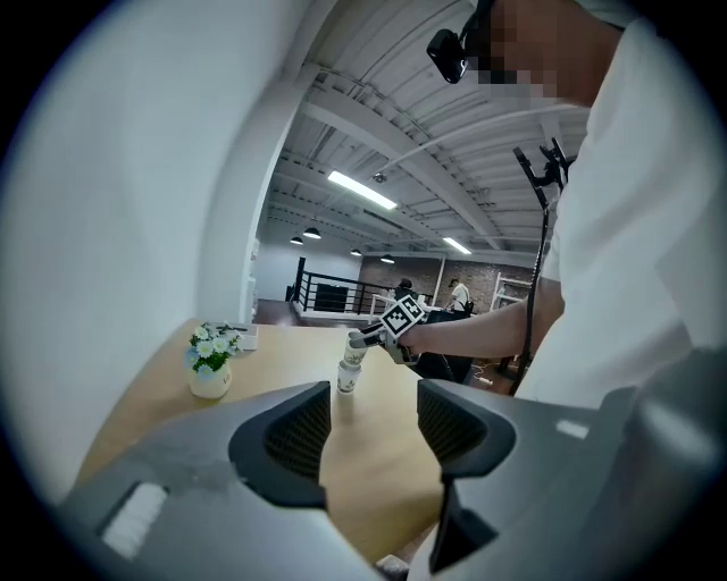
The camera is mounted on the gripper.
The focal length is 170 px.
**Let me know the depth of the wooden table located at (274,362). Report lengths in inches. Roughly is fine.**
Estimated at 21in.

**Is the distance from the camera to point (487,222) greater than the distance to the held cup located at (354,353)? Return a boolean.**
True

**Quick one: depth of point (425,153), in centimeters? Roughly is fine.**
I'd estimate 183cm.

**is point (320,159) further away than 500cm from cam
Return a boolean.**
False

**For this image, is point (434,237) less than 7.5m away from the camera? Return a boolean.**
True

